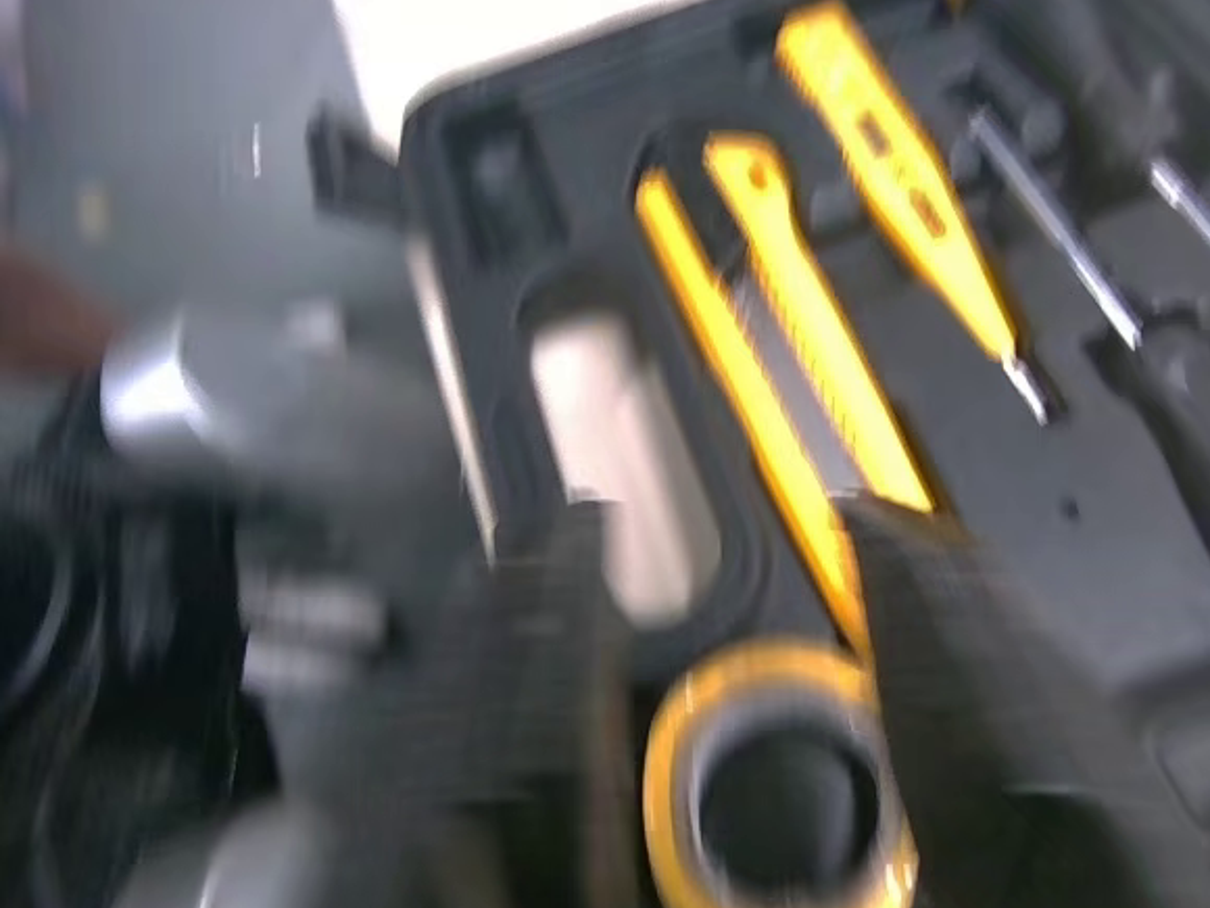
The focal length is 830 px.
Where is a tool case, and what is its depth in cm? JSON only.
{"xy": [507, 190], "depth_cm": 21.9}
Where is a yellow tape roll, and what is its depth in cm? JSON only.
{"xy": [758, 691], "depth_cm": 14.0}
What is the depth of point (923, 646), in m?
0.07
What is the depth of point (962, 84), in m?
0.20
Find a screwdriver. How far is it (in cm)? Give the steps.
Location: (898, 170)
Edges: (887, 237), (955, 196)
Apparent size = sqrt((955 - 887)**2 + (237 - 196)**2) = 79 px
Real size ~ 1.7 cm
Depth = focal length * real size / apparent size = 830 * 1.7 / 79 = 17.9 cm
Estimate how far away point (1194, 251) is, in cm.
17.1
